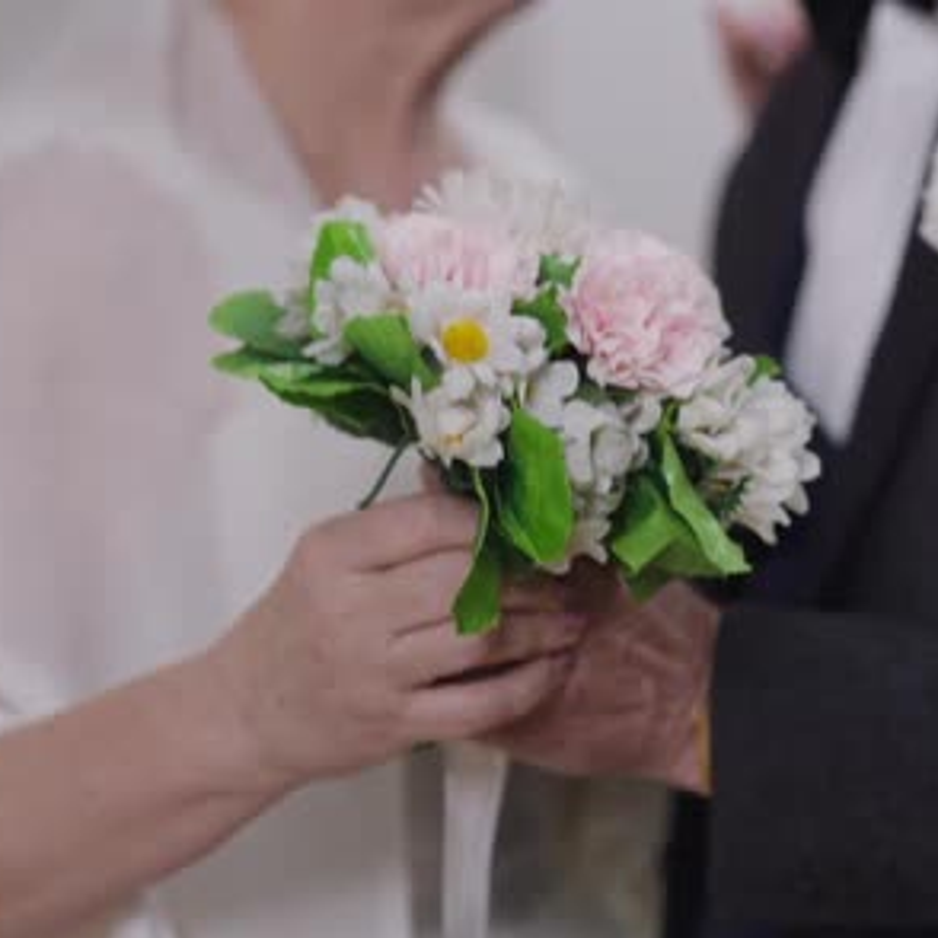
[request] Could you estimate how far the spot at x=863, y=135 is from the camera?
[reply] 53.9 inches
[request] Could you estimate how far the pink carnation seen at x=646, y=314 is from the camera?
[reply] 39.1 inches
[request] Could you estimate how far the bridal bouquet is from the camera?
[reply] 38.9 inches
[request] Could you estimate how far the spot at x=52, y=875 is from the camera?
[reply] 46.0 inches
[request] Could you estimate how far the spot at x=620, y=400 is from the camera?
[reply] 39.4 inches
